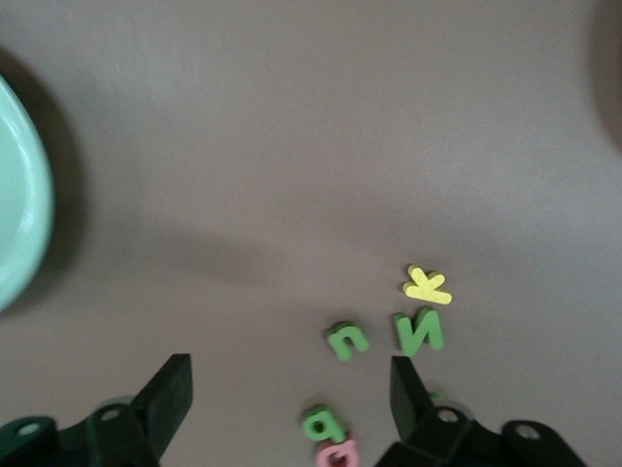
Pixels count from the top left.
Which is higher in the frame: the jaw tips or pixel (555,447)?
the jaw tips
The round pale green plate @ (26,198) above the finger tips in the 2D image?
yes
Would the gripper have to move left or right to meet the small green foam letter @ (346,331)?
right
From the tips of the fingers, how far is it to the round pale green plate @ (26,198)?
20.8 cm
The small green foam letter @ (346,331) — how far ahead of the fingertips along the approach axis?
10.5 cm
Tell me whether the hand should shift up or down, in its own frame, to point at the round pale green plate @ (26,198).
up
